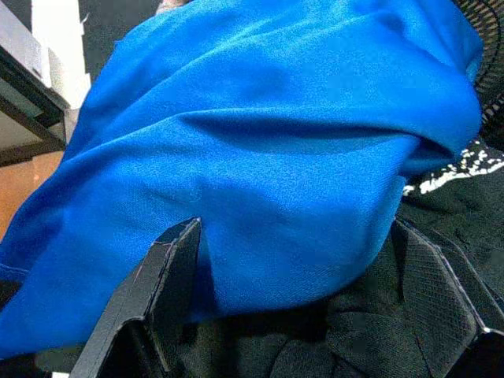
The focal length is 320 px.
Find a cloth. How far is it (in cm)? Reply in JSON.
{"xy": [279, 121], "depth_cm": 10.0}
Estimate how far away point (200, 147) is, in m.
0.113
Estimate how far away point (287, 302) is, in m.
0.103
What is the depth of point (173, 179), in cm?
11.4
